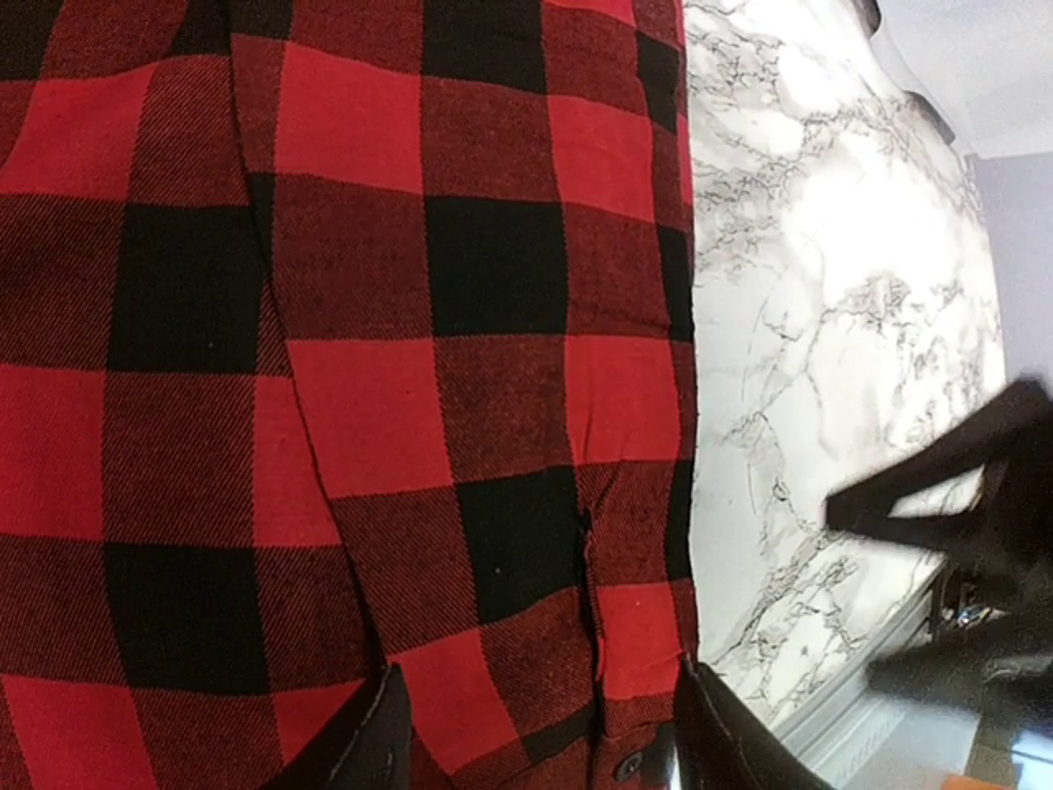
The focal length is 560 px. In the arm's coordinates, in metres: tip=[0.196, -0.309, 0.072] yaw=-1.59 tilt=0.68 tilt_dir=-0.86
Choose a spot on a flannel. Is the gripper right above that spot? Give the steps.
Flannel: at (349, 357)
Going straight down, the gripper lands at: (449, 617)
Error right in the image ≈ -0.020 m
Error up in the image ≈ 0.066 m
Image right, in the arm's axes = (cos(yaw), sin(yaw)) = (cos(-1.59), sin(-1.59)) = (-0.019, -1.000)
Image up, in the arm's axes = (-sin(yaw), cos(yaw)) = (1.000, -0.019)
Move = error right * image right + error up * image up = -0.020 * (-0.019, -1.000) + 0.066 * (1.000, -0.019) = (0.066, 0.019) m
Target = tip + move = (0.196, -0.309) + (0.066, 0.019) = (0.262, -0.290) m
Length of the move = sqrt(0.066^2 + 0.019^2) = 0.069 m
Lined up (within 0.02 m)? 0.069 >= 0.02, so no
